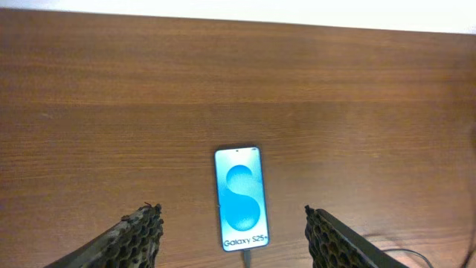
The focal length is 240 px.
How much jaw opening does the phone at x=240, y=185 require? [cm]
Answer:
7.3 cm, roughly.
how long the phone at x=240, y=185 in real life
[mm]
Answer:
Around 155 mm, longest side.
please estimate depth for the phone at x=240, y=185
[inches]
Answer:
It's roughly 15.1 in from the lens.
